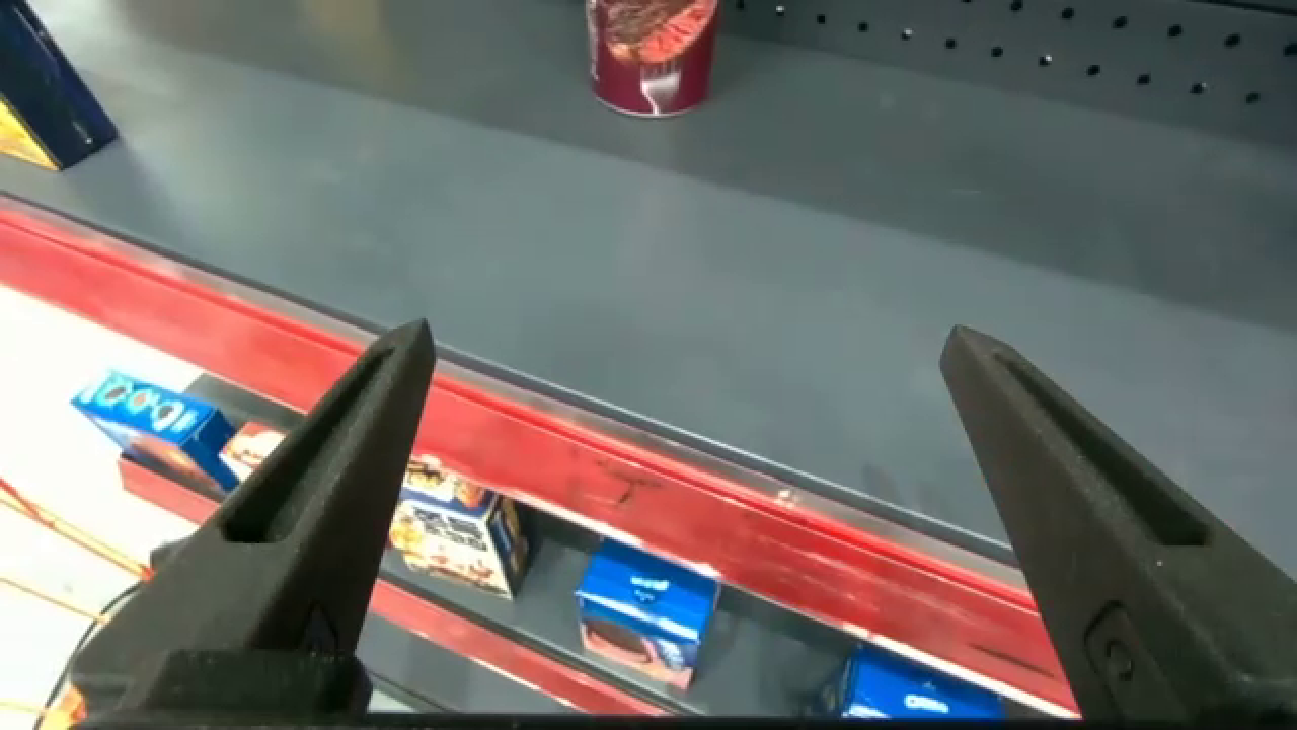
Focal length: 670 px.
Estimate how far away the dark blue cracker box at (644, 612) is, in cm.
50.6
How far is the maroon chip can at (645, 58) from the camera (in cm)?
36.3
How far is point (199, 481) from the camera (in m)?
0.71
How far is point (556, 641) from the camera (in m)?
0.59
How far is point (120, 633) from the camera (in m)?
0.07
